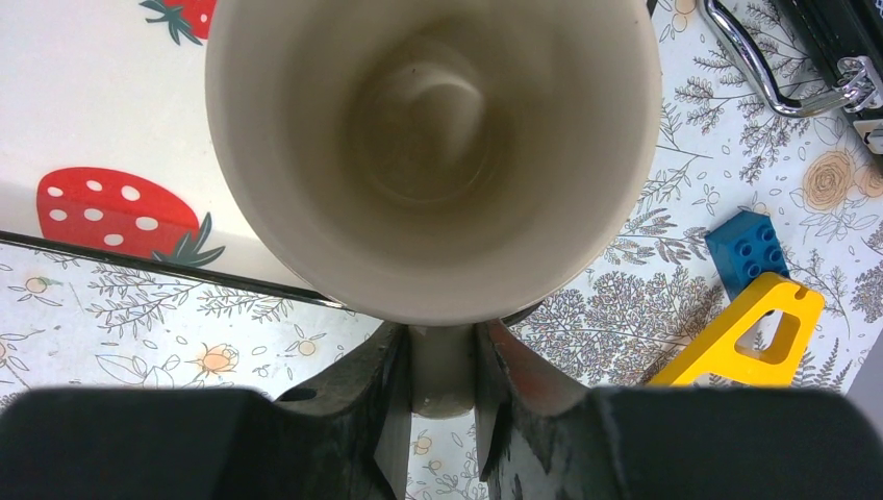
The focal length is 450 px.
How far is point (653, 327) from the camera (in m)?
0.297
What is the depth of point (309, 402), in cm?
6.9
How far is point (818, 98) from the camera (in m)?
0.246
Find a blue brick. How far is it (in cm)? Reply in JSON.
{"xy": [745, 250], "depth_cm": 27.0}
